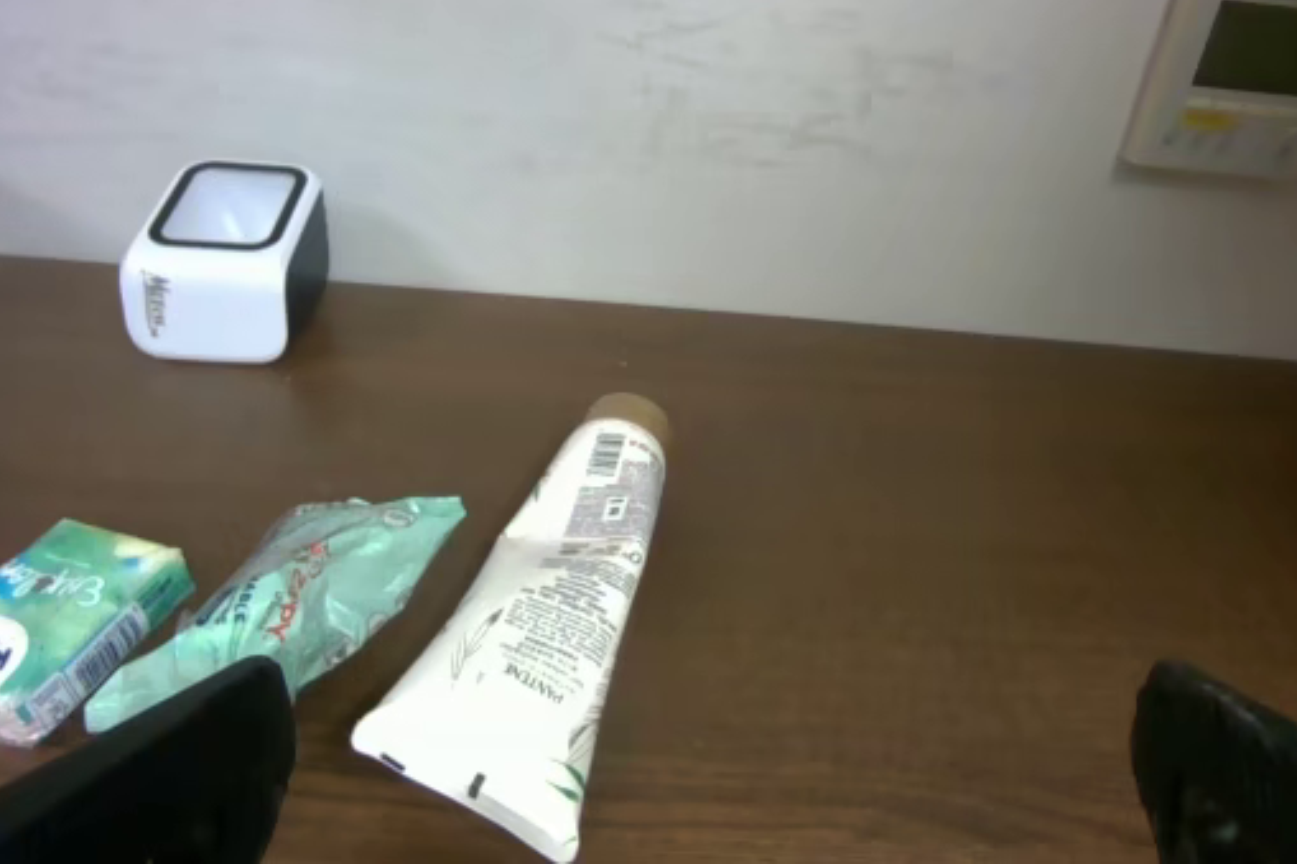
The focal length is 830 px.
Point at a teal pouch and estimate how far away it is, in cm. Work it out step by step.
Position in the image: (327, 579)
Opposite edges: (236, 574), (325, 669)
Size in the image = sqrt((325 - 236)^2 + (669 - 574)^2) = 130 px
Actual size: about 4.4 cm
Depth = focal length * actual size / size in the image = 830 * 4.4 / 130 = 28.1 cm
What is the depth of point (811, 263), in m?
0.639
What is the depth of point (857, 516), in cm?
42.4
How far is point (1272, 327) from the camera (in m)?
0.691
